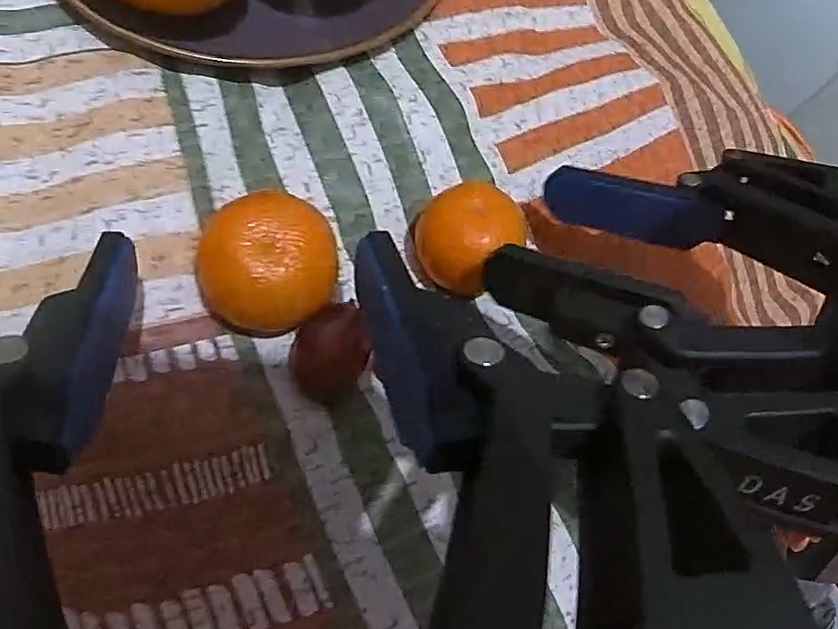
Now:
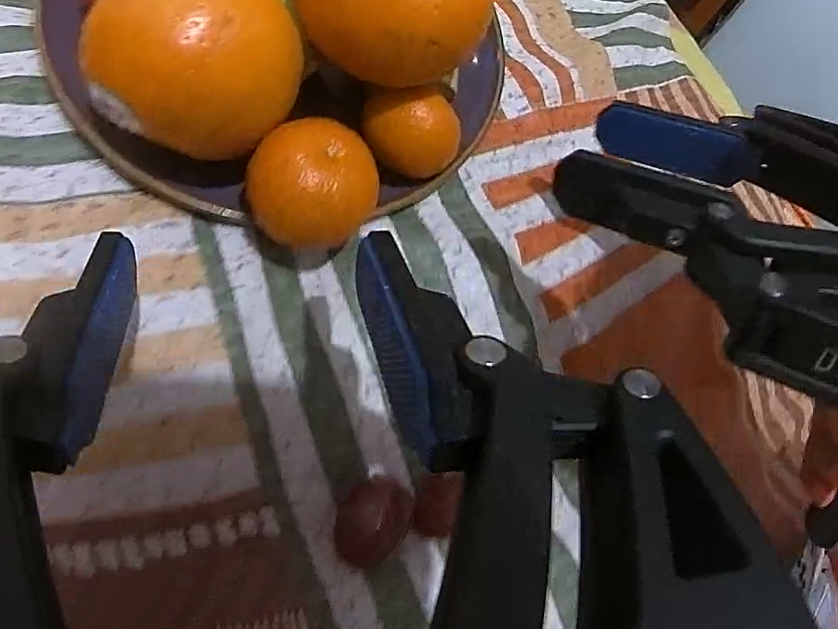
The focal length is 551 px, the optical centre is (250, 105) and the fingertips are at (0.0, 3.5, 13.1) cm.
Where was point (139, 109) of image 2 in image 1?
out of view
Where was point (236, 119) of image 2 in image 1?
out of view
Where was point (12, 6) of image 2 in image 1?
out of view
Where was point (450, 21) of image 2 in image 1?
out of view
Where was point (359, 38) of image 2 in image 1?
out of view
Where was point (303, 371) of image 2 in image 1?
[261, 197]
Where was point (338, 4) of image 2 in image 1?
out of view
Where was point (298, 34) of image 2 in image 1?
out of view
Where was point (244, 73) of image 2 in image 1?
out of view
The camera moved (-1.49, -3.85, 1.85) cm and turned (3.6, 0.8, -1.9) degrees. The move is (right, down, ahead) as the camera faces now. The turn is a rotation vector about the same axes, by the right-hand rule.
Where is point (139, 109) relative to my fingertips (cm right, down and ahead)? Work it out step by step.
Match in image 1: out of view, so can't triangulate
Estimated depth: about 14.5 cm
Right of the camera = (x - centre x) * depth / focal length = (139 - 250) * 14.5 / 551 = -2.9 cm
Down from the camera = (y - centre y) * depth / focal length = (109 - 105) * 14.5 / 551 = 0.1 cm
Offset = (right, down, depth) - fingertips = (-2.9, 0.1, 14.5) - (0.0, 3.5, 13.1) = (-2.9, -3.4, 1.4) cm
Between the fingers? no
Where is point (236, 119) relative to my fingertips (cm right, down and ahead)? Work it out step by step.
Match in image 1: out of view, so can't triangulate
Estimated depth: about 14.9 cm
Right of the camera = (x - centre x) * depth / focal length = (236 - 250) * 14.9 / 551 = -0.4 cm
Down from the camera = (y - centre y) * depth / focal length = (119 - 105) * 14.9 / 551 = 0.4 cm
Offset = (right, down, depth) - fingertips = (-0.4, 0.4, 14.9) - (0.0, 3.5, 13.1) = (-0.4, -3.1, 1.8) cm
Between the fingers? no
